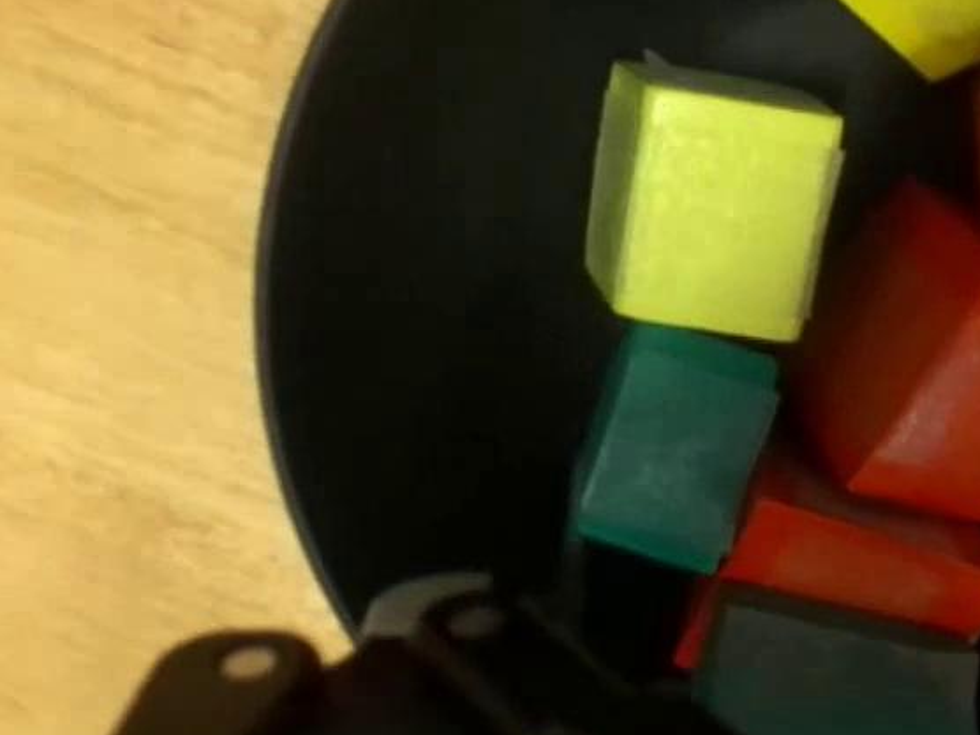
Q: To remove the pale yellow block at pixel <714, 205> from the shot by discarding one half, left or right, which half goes?
A: right
Q: If you convert top-origin pixel y to y-up coordinates using y' = height - y, which has the smaller y', the dark green block at pixel <839, 698> or the pale yellow block at pixel <714, 205>?
A: the dark green block
Q: Moving the center of a region of interest from the half-covered red block at pixel <868, 571> over to the teal block at pixel <675, 452>, is the horizontal move to the right or left?
A: left
Q: Would the centre of the photo get closer to the dark green block at pixel <839, 698> if the dark green block at pixel <839, 698> were nudged slightly leftward?
A: yes
Q: If this photo were rotated 360 degrees, which side would the pale yellow block at pixel <714, 205> be on, left or right?
A: right
